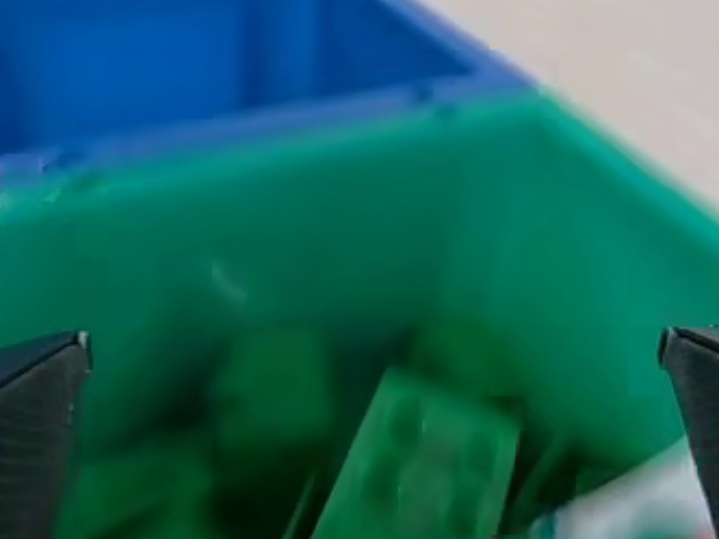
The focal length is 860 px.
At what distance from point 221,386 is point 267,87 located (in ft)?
0.490

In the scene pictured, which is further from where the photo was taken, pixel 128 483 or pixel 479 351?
pixel 479 351

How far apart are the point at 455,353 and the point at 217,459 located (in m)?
0.072

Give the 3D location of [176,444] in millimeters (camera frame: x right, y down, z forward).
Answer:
(-43, 41, 199)

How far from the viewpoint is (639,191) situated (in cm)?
19.5

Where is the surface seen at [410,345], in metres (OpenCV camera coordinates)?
(0.014, 0.021, 0.234)

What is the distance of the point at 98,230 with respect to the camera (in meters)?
0.170

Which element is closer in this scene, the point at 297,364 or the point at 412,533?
the point at 412,533

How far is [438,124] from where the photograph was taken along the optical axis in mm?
205

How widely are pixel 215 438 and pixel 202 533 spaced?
0.024 metres

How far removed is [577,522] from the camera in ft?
0.397

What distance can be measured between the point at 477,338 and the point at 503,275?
0.73 inches

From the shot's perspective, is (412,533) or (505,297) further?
(505,297)

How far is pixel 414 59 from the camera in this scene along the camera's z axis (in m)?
0.262

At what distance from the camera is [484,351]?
23.1 cm

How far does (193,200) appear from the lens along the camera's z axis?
7.06 inches

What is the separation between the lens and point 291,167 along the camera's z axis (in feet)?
0.619

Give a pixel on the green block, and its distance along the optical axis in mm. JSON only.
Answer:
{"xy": [408, 479], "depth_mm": 176}
